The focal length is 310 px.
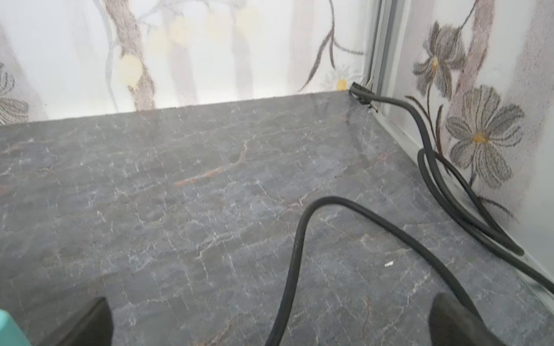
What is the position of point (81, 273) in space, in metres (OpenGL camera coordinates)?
(-0.157, -0.074, -0.255)

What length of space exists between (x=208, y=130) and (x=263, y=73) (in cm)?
13.3

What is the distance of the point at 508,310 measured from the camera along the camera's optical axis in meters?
0.24

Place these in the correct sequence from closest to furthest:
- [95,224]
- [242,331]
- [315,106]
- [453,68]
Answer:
[242,331]
[95,224]
[453,68]
[315,106]

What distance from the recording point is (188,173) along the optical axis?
1.164 feet

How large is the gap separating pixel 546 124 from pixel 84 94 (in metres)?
0.57

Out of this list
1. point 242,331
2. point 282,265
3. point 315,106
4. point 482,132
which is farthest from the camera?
point 315,106

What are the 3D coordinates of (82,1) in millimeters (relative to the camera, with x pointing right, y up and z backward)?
(-264, 217, -395)

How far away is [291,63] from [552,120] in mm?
323

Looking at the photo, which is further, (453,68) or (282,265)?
(453,68)

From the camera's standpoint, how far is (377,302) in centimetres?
24.3

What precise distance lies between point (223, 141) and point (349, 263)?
0.22 meters

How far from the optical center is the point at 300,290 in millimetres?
249

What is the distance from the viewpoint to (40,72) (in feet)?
1.41

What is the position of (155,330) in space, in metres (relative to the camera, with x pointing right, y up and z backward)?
(-0.084, -0.100, -0.225)

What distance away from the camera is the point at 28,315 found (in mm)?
228

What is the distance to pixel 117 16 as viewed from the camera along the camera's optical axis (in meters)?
0.41

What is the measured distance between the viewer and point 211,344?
0.718 ft

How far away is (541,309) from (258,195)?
233 mm

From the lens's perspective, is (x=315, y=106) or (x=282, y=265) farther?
(x=315, y=106)

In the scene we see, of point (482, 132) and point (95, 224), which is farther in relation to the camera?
point (482, 132)

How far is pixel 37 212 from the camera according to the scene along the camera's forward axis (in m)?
0.31

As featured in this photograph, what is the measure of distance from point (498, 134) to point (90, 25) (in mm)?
521
